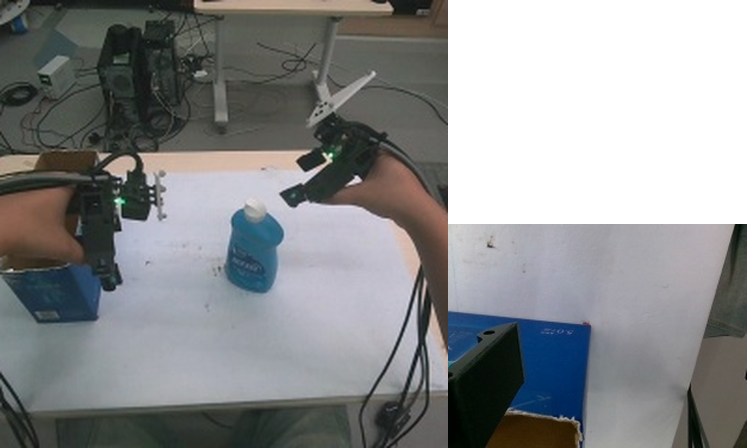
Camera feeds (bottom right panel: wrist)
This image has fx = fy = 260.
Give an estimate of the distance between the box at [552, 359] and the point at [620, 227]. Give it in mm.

I'd say 156 mm.

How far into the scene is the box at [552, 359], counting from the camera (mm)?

Estimated at 233 mm.

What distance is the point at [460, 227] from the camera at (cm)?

27.6 cm.

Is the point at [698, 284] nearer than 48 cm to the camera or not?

yes

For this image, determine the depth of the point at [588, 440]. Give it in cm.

The depth is 39.5 cm.

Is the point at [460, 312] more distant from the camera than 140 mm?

yes

